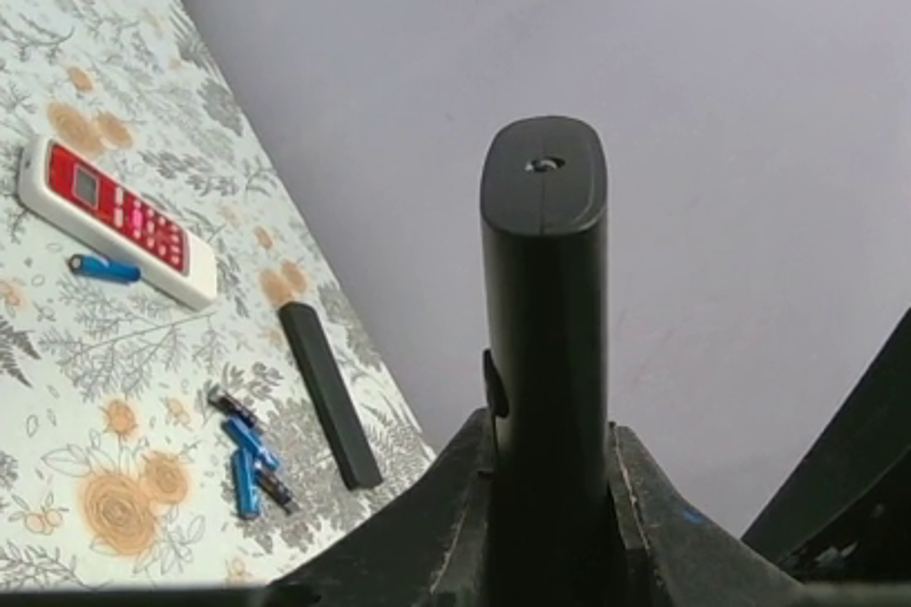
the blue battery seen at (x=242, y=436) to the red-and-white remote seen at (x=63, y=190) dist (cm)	17
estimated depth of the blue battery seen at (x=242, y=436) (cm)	53
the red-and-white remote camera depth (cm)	48
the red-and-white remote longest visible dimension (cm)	13
